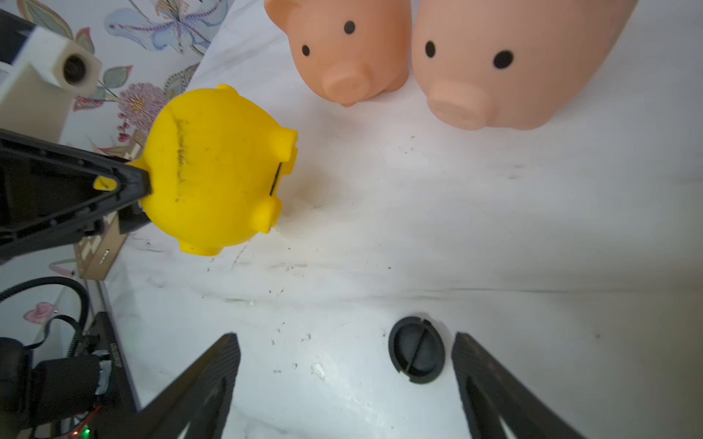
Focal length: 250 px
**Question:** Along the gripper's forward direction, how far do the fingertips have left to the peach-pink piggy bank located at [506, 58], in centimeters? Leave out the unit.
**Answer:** 6.4

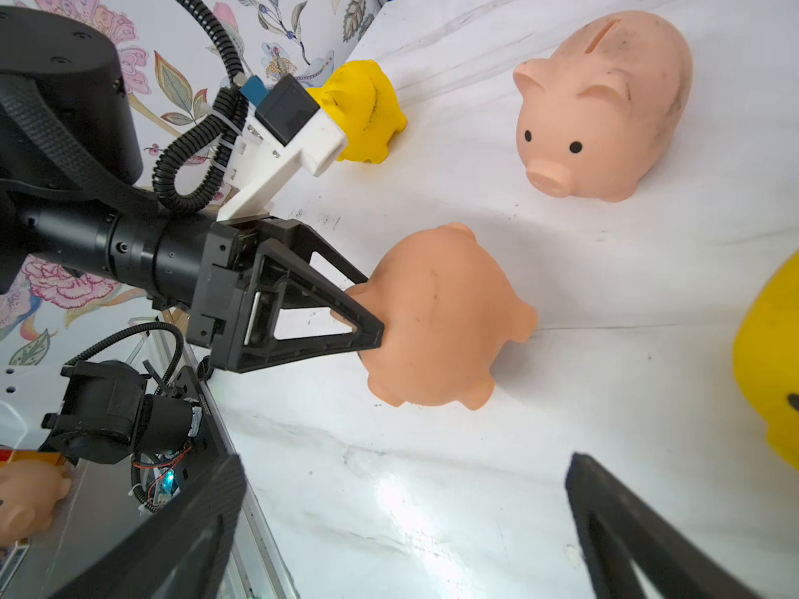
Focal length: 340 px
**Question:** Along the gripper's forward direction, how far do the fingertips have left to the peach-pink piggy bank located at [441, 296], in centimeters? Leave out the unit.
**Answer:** 10.5

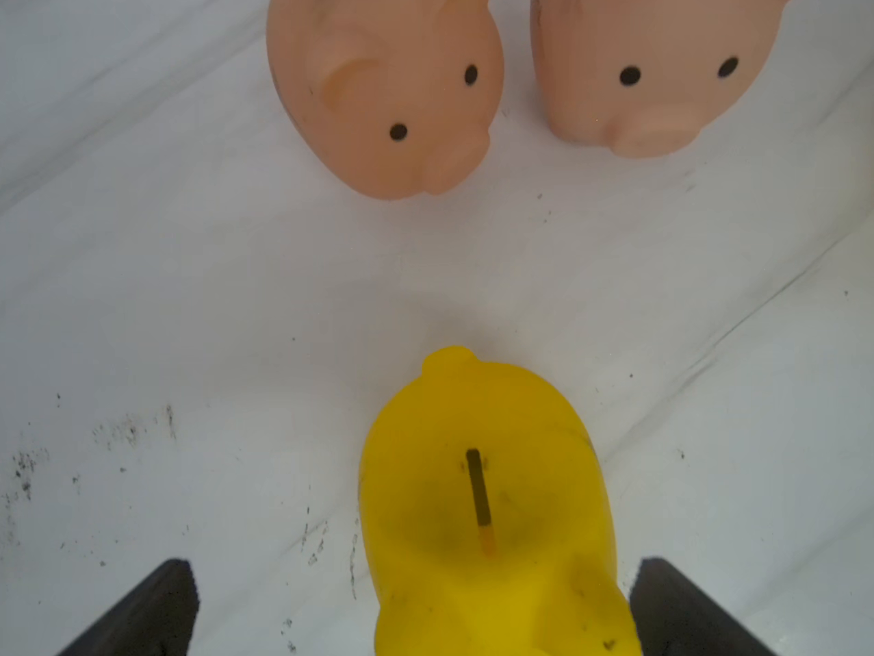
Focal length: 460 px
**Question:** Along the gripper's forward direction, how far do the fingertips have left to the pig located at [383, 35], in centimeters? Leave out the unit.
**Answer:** 13.4

